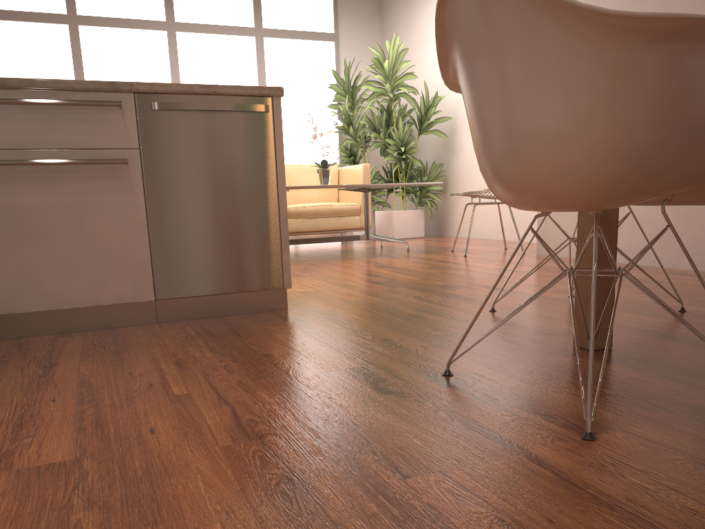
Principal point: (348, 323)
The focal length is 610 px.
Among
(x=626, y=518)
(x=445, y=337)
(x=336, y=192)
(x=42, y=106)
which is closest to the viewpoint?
(x=626, y=518)

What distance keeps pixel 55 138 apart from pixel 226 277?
78cm

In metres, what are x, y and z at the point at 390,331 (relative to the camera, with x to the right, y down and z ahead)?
(0.15, 0.03, 2.09)

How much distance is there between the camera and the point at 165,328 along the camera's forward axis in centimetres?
230

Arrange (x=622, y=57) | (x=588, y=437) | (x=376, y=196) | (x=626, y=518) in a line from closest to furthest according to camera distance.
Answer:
(x=626, y=518) → (x=622, y=57) → (x=588, y=437) → (x=376, y=196)

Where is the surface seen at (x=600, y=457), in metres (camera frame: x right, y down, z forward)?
(0.43, 0.23, 1.05)

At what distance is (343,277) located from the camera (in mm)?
3572

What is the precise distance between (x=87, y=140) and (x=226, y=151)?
1.63 ft

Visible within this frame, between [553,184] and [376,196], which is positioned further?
[376,196]

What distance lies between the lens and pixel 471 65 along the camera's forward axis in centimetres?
124

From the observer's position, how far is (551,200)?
3.98 feet

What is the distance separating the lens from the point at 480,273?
3.52 metres

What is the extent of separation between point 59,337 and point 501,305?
1.71 m

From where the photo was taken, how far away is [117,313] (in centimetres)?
234

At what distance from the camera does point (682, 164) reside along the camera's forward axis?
1.13 m

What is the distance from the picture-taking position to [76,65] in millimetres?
6577

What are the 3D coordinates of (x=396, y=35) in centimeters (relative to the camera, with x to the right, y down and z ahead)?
(60, -355, 749)

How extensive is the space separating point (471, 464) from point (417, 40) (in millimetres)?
6985

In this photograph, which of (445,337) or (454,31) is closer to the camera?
(454,31)

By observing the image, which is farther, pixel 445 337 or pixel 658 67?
pixel 445 337

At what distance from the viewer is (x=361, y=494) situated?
945 millimetres

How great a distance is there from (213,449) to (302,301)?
1.69 m

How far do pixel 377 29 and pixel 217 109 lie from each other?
6.30m
